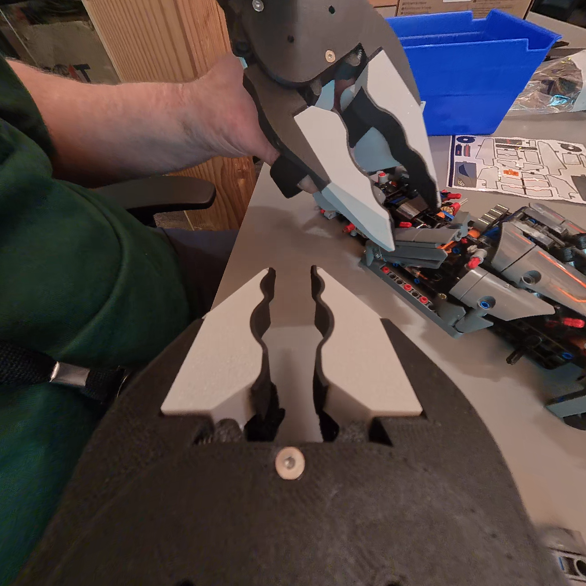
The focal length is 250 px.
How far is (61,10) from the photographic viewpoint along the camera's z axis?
1.683 metres

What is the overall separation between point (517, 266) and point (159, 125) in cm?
29.6

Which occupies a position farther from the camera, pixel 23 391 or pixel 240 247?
pixel 240 247

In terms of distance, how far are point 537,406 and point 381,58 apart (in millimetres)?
235

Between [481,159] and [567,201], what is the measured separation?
4.24 inches

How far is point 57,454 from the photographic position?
12.1 cm

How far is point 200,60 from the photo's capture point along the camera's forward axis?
42.8 cm

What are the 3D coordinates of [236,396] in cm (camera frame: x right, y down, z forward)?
(-1.5, 2.8, 6.6)

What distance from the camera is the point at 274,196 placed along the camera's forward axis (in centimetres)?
31.2

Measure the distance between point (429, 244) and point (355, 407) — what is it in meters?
0.136

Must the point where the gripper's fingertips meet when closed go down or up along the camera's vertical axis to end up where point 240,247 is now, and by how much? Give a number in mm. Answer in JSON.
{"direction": "up", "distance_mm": 33}

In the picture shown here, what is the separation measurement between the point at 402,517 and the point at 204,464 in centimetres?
3.7

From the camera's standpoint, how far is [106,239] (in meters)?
0.172

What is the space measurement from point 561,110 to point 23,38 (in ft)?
10.308

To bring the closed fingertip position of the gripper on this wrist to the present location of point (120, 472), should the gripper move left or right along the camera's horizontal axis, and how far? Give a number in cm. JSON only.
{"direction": "left", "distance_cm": 3.6}

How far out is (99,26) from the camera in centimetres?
40.3

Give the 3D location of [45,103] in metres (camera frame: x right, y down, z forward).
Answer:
(-0.224, -0.172, 0.222)

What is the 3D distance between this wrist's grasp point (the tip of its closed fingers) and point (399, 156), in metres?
0.108

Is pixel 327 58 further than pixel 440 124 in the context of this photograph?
No

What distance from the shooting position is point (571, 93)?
35.6 cm

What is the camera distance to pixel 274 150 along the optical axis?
172mm

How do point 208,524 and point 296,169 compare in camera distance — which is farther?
point 296,169

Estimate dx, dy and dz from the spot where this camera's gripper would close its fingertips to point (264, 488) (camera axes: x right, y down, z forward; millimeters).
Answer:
(-6, 51, -107)

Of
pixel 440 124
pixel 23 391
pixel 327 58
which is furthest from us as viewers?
pixel 440 124

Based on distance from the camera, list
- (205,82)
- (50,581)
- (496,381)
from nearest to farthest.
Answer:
(50,581) < (496,381) < (205,82)

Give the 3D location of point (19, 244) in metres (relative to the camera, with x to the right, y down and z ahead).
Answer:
(-0.142, -0.025, 0.128)

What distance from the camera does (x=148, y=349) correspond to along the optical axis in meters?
0.177
